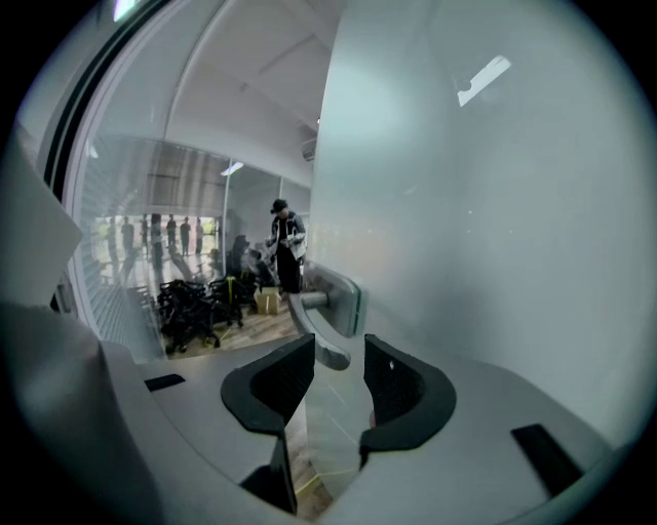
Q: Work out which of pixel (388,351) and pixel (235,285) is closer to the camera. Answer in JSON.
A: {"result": "pixel (388,351)"}
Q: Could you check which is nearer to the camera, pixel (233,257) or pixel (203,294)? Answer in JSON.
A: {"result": "pixel (203,294)"}
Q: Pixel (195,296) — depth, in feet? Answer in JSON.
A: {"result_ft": 4.0}
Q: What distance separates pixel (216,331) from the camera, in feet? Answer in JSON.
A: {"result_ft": 3.8}
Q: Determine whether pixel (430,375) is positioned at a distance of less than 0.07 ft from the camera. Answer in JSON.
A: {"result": false}
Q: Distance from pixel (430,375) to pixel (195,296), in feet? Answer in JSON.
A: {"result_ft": 6.0}
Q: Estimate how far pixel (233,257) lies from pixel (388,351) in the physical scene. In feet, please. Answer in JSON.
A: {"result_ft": 8.2}
